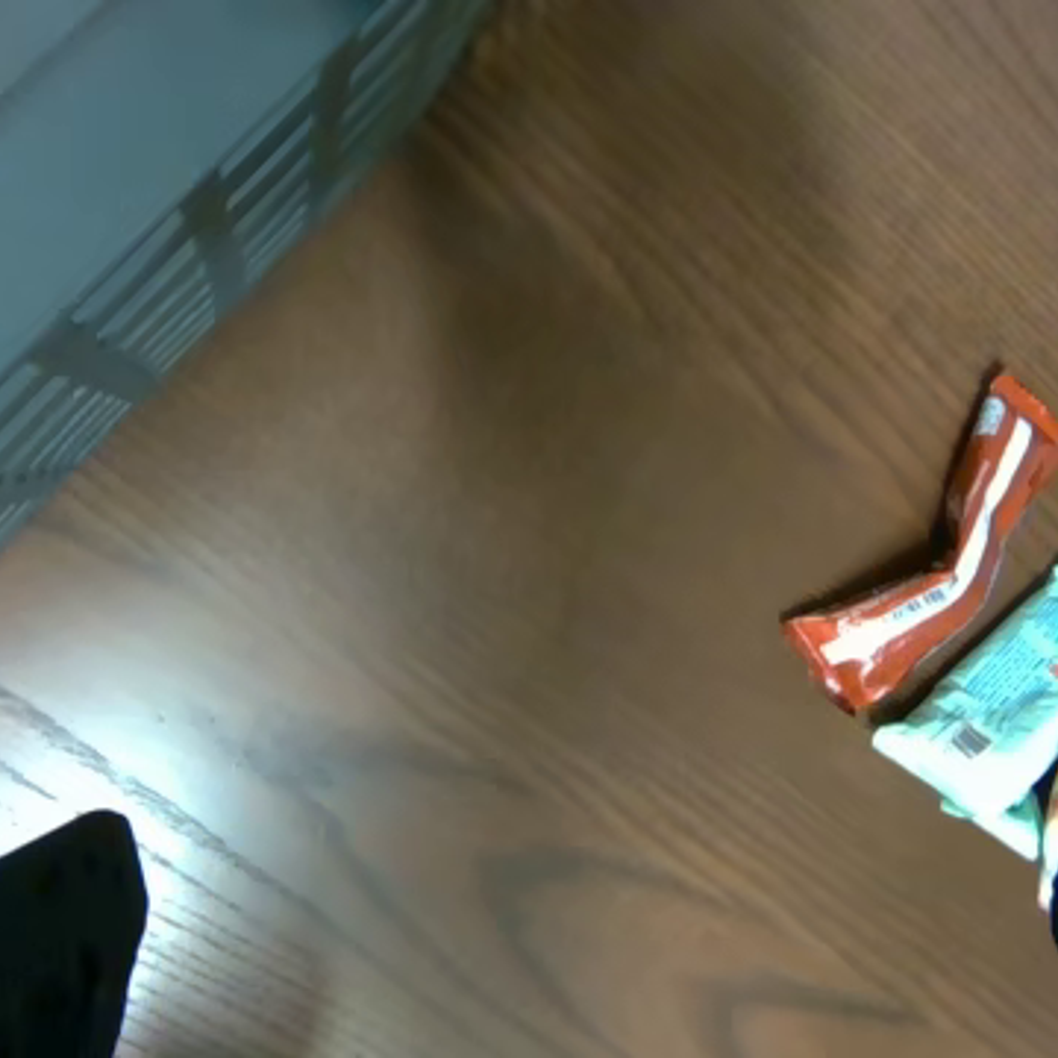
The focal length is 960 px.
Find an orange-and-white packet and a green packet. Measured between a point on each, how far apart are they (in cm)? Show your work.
Orange-and-white packet: at (868, 642), depth ≈ 39.3 cm
Green packet: at (1038, 680), depth ≈ 41.1 cm
Gap across the image ≈ 8.2 cm
Depth gap = 41.1 - 39.3 = 1.8 cm
Total distance = √(gap across the image² + depth gap²) = √(8.2² + 1.8²) = 8.4 cm
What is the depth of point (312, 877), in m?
0.355
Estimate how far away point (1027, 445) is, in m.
0.412
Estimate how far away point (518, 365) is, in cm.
37.4
